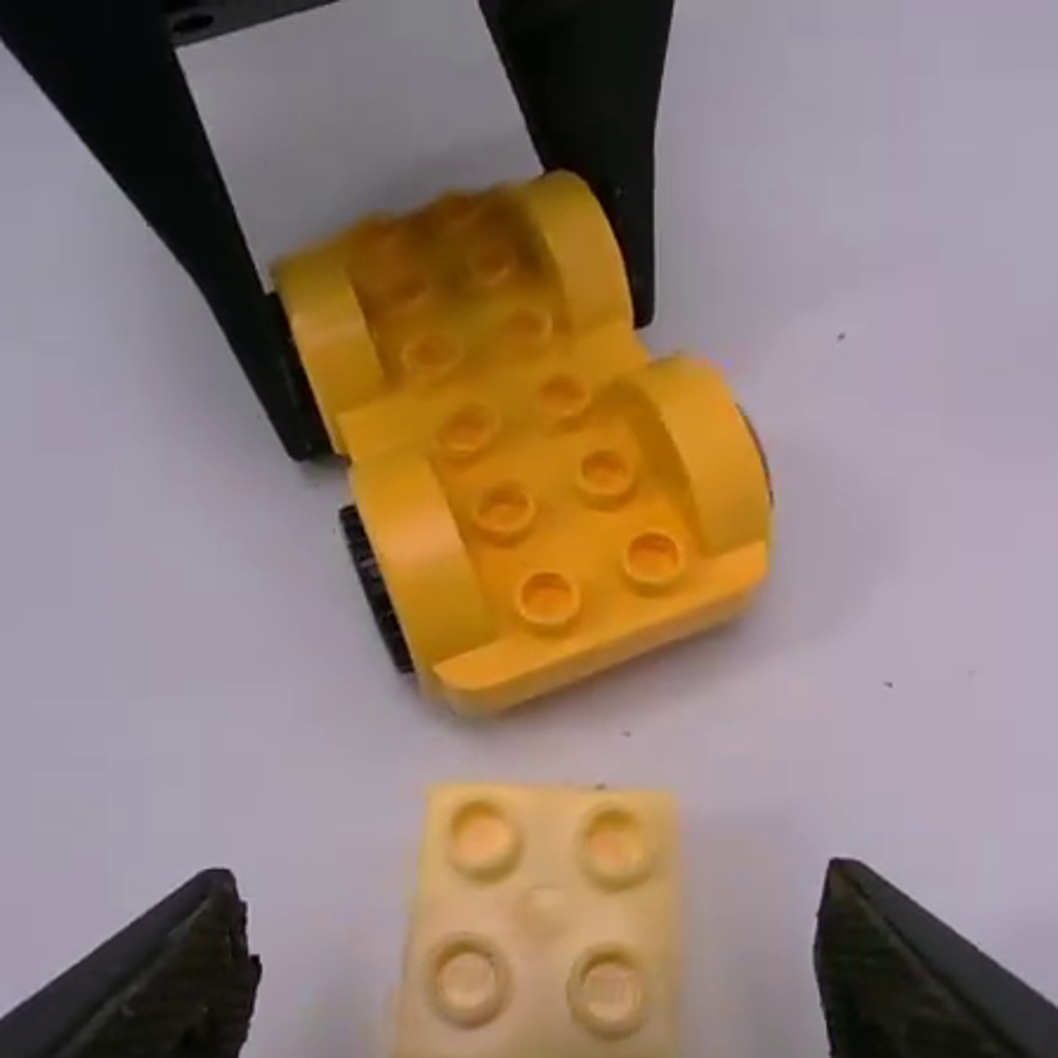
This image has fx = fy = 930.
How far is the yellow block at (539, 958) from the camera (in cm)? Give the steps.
Real span ≈ 3.2 cm
Endpoints: (405, 958), (678, 958)
Span in the image = 678 − 405 = 273 px
Depth = focal length × real span / span in the image = 930 × 3.2 / 273 = 10.9 cm
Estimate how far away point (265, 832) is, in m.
0.14
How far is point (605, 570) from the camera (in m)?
0.14
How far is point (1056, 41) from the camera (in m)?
0.24
